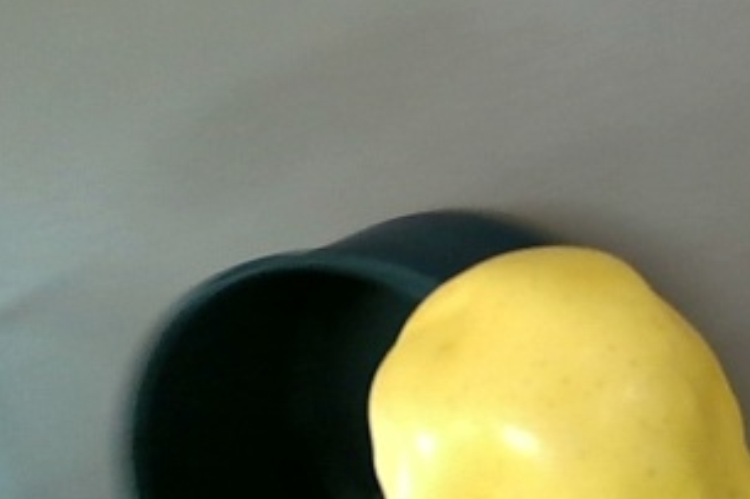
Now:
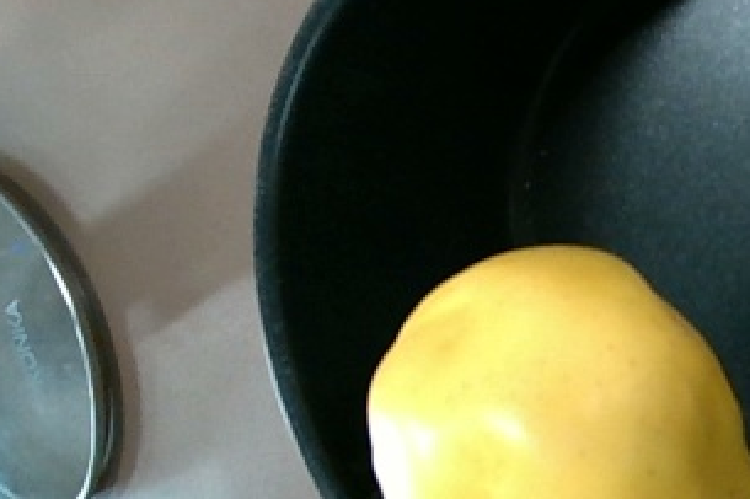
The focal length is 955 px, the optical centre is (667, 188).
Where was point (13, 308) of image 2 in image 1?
out of view
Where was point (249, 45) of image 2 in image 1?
[68, 248]
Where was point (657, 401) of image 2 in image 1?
moved
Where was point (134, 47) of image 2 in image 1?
out of view
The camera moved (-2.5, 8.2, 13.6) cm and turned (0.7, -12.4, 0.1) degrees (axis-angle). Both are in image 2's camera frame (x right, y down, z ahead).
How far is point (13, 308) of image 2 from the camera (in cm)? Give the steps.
In image 1: out of view, so can't triangulate
Estimated depth ≈ 41.9 cm
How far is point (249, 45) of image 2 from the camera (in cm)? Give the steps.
In image 1: (68, 248)
Lens distortion: small
With the camera's turn undone = (68, 248) rotated by (-0.7, 12.4, -0.1) degrees = (325, 254)
Shift in y = 254 - 45 = 209 px
Pixels from centre = 254 - 188 = 66 px
Depth = (focal length · move down - pixels from centre · move ahead) / shift = (955 · 8.2 - 66 · 13.6) / 209 = (7831 - 897.6) / 209 = 6933.4 / 209 = 33.2 cm
